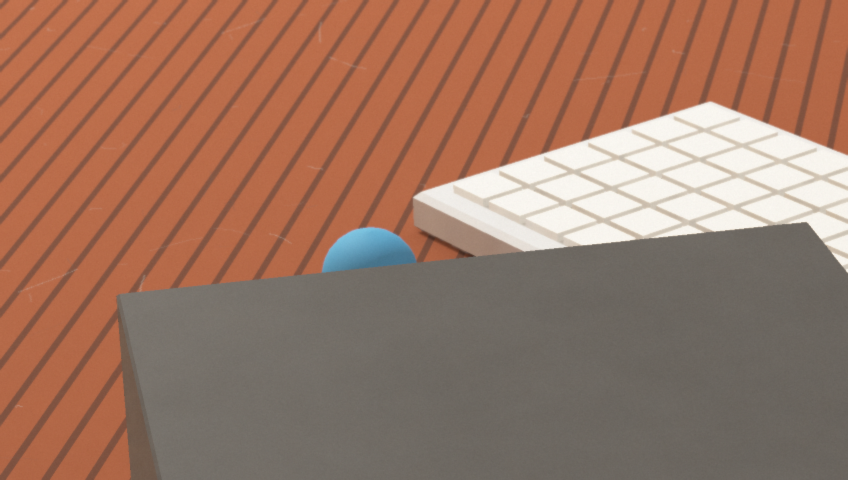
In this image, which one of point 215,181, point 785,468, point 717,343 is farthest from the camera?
point 215,181

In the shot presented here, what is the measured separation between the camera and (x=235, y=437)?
66.1cm

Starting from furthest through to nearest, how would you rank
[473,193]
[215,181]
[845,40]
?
[845,40]
[215,181]
[473,193]

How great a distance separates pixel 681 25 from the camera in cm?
116.4

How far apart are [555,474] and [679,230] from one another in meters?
0.304

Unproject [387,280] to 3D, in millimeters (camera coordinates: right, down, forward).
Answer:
(-9, 10, 737)

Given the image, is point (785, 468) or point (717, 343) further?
point (717, 343)

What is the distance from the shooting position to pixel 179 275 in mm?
958

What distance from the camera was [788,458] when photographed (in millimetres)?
643

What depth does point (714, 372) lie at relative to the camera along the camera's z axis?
2.241 feet

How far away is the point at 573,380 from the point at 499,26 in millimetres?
502

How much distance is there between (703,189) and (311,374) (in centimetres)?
30.7

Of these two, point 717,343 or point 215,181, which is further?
point 215,181

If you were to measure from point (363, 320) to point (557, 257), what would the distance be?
59 millimetres

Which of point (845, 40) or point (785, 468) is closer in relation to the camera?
point (785, 468)

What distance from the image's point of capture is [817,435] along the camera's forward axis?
65.2cm

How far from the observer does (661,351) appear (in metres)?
0.694

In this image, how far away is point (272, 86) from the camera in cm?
111.6

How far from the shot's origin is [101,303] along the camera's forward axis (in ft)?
3.084

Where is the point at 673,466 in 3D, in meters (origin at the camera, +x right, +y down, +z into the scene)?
(0.053, 0.049, 0.641)

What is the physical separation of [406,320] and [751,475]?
0.112 m

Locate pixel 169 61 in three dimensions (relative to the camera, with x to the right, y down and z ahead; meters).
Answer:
(-0.097, -0.068, 1.146)

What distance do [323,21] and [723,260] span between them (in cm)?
46.5
